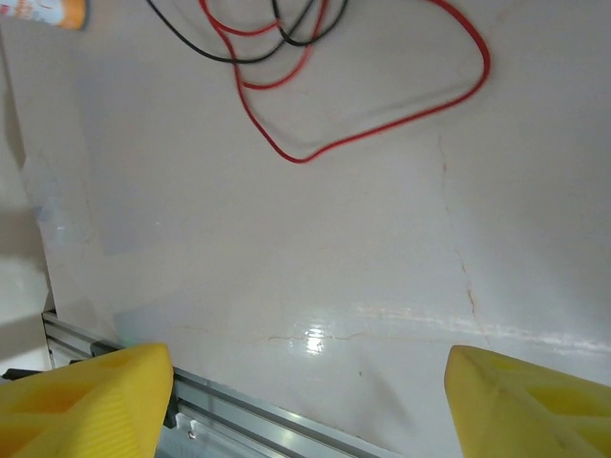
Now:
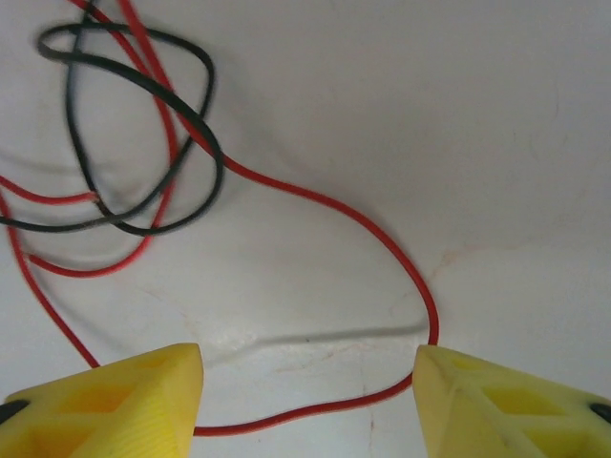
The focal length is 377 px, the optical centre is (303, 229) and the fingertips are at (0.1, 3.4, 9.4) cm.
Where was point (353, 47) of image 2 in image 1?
out of view
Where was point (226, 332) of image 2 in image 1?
[348, 111]
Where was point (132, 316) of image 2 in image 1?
[294, 112]
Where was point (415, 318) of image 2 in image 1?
[476, 71]
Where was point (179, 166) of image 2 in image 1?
out of view
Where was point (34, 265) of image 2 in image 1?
[245, 88]
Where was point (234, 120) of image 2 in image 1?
out of view
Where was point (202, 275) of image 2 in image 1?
[338, 70]
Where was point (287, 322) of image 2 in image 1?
[387, 95]
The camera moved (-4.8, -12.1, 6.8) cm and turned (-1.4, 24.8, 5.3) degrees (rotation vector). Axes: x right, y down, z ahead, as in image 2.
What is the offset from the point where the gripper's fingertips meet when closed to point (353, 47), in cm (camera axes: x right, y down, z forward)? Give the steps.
Match in image 1: out of view, so can't triangulate
Depth ~ 12.1 cm
Right of the camera = (x - centre x) * depth / focal length = (353 - 303) * 12.1 / 377 = 1.6 cm
Down from the camera = (y - centre y) * depth / focal length = (47 - 229) * 12.1 / 377 = -5.8 cm
From the fingertips = (right, down, depth) - fingertips = (1.6, -5.8, 12.1) - (0.1, 3.4, 9.4) = (1.5, -9.2, 2.7) cm
Between the fingers? no
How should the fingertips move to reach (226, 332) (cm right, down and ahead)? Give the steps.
Match in image 1: (348, 111)
Lens distortion: small
Without the rotation = (348, 111) rotated by (1.4, -24.8, -5.3) degrees = (168, 98)
Shift in y = 98 - 332 = -234 px
Pixels from centre = 98 - 229 = -131 px
Depth = (focal length * move down - pixels from centre * move ahead) / shift = (377 * (-12.1) - (-131) * 6.8) / (-234) = (-4561.7 - (-890.8)) / (-234) = -3670.9 / (-234) = 15.7 cm
Right of the camera = (x - centre x) * depth / focal length = (226 - 303) * 15.7 / 377 = -3.2 cm
Down from the camera = (y - centre y) * depth / focal length = (332 - 229) * 15.7 / 377 = 4.3 cm
From the fingertips = (right, down, depth) - fingertips = (-3.2, 4.3, 15.7) - (0.1, 3.4, 9.4) = (-3.3, 0.9, 6.3) cm
Between the fingers? no
